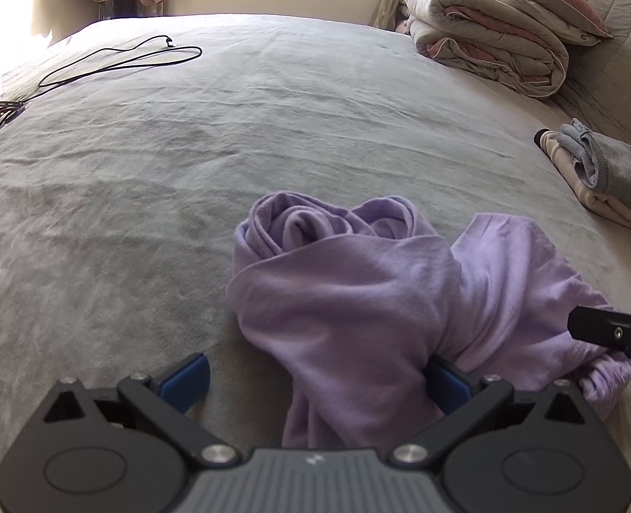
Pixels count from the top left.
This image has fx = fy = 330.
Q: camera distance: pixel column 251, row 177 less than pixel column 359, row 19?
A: yes
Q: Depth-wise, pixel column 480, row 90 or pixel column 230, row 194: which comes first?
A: pixel column 230, row 194
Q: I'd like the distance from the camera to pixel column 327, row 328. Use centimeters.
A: approximately 12.3 centimeters
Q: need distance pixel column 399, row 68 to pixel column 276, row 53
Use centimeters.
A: approximately 25.3 centimeters
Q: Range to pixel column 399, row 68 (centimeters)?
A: approximately 59.2 centimeters
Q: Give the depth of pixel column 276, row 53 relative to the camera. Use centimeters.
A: approximately 54.3 centimeters
